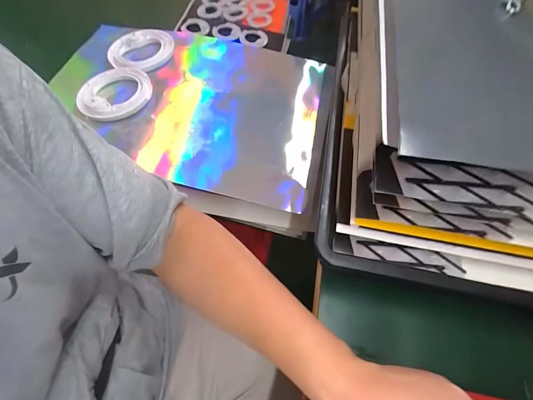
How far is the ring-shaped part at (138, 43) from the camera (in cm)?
58.2
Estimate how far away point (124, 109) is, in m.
0.51
